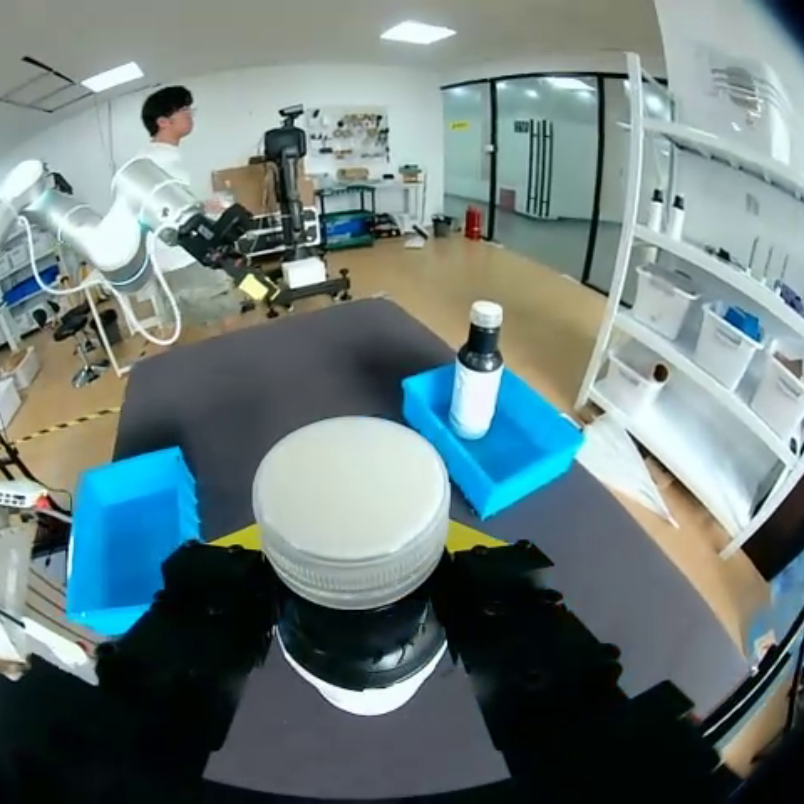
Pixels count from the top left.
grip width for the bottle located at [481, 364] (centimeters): 6.2
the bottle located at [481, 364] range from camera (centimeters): 43.2
